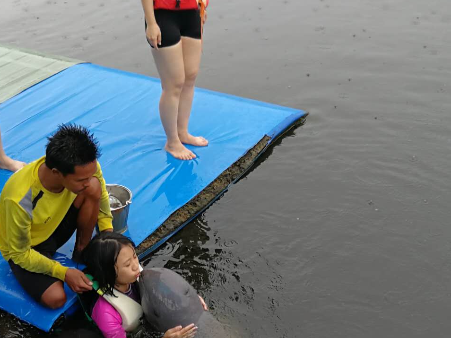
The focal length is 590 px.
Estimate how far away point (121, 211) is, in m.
4.066
